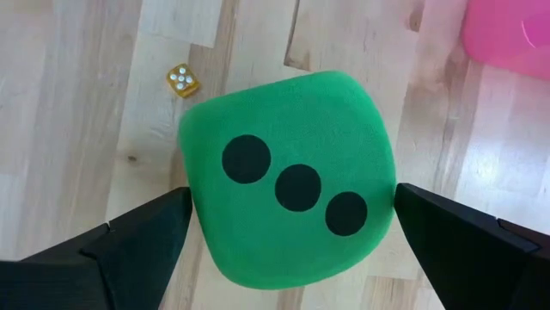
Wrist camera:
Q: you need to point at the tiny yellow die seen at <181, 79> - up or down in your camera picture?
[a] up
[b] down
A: a
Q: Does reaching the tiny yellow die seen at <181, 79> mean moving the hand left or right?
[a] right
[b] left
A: b
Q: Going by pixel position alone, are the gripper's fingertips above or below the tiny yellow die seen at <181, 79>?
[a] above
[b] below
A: b
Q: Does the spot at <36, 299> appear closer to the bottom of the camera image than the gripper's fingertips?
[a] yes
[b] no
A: a
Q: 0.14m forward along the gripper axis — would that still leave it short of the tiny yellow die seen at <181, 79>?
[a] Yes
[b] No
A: b
